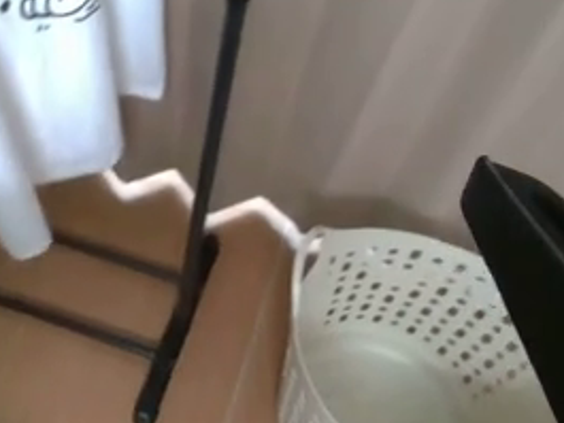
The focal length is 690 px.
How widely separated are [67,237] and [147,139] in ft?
0.819

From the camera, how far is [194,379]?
122.1 centimetres

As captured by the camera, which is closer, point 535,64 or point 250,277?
point 535,64

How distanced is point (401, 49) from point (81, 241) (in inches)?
26.98

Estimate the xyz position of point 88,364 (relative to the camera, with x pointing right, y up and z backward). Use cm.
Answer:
(-34.7, -27.7, -119.3)

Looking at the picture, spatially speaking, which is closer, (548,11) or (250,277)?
(548,11)

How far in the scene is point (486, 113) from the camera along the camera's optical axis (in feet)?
3.443

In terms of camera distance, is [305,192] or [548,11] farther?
[305,192]

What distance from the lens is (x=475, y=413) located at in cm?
116.9

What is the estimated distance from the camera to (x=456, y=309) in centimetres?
115.9

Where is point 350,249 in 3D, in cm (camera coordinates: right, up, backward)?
(10.2, -5.9, -109.1)

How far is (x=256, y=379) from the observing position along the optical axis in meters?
1.244

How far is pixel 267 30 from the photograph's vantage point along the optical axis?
1014 mm

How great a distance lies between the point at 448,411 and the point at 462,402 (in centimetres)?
3.1

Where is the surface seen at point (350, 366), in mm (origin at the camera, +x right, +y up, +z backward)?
(117, -276, -1247)

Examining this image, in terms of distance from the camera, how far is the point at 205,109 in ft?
3.929

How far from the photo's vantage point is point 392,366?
1.260 metres

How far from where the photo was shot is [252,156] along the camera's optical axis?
4.109 ft

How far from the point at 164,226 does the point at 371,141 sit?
0.458 metres

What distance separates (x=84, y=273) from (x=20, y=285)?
123 millimetres

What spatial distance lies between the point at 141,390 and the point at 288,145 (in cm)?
49.7
